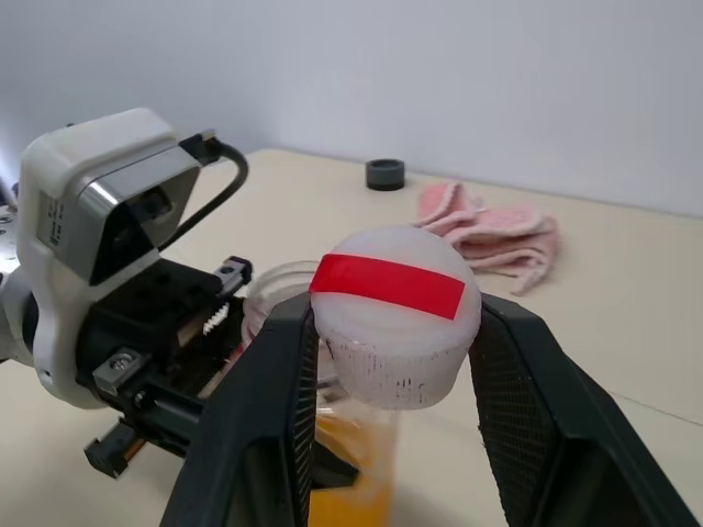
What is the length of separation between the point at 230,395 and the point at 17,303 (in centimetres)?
14.9

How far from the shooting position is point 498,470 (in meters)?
0.07

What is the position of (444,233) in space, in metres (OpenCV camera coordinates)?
(0.108, -0.032, 0.482)

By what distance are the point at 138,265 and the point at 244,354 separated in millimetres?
99

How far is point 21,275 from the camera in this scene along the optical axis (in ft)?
0.54

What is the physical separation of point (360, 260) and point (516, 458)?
0.04 meters

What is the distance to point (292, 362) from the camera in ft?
0.22

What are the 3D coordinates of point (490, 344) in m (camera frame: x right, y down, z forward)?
(0.027, 0.015, 0.082)

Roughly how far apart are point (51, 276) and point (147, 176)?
0.05m

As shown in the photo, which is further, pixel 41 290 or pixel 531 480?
pixel 41 290

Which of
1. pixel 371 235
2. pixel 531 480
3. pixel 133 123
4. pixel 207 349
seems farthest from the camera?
pixel 207 349

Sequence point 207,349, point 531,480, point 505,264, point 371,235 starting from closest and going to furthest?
point 531,480, point 371,235, point 207,349, point 505,264

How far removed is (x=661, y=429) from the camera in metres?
0.28

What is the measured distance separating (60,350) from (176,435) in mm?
50

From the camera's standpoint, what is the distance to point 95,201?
0.12 meters

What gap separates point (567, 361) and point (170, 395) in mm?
120

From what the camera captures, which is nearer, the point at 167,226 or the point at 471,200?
the point at 167,226

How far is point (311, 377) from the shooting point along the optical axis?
2.98 inches

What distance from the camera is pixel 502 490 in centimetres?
7.4

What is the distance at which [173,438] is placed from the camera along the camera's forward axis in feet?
0.47

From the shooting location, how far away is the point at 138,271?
15.7cm

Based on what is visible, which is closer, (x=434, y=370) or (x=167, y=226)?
(x=434, y=370)

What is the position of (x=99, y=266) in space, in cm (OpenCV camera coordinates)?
(-7.5, 0.1, 13.0)
